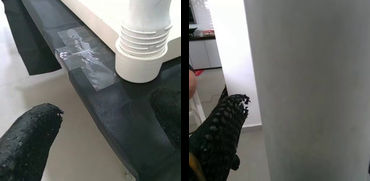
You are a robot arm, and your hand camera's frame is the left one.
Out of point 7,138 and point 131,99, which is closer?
point 7,138

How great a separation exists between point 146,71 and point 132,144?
77 millimetres

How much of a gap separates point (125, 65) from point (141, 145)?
0.083 metres

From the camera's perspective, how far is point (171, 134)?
3.22 inches

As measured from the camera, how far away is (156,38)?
0.155 metres

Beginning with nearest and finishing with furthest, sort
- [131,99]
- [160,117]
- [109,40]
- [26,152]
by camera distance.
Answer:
[26,152] → [160,117] → [131,99] → [109,40]

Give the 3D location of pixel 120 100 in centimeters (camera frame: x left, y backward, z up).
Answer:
(-3.2, -18.5, -1.1)

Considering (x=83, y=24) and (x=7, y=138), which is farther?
(x=83, y=24)

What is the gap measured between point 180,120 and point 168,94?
0.061 ft

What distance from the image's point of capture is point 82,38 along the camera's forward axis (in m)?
0.281

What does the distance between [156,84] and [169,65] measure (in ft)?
0.133

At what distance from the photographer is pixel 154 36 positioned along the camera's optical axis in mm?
155

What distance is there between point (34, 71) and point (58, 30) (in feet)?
2.537

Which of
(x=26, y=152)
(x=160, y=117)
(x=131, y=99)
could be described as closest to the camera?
(x=26, y=152)

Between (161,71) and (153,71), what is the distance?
3.2 centimetres

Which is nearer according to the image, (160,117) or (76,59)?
(160,117)

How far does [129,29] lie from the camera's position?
0.522 feet

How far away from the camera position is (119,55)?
0.607 feet

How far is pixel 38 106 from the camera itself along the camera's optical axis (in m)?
0.091

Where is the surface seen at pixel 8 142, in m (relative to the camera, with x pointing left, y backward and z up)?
(0.029, -0.064, -0.019)

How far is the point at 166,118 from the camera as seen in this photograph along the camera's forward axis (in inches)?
3.30

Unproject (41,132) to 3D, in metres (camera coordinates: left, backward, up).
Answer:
(0.022, -0.080, -0.019)

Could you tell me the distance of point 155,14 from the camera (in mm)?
144
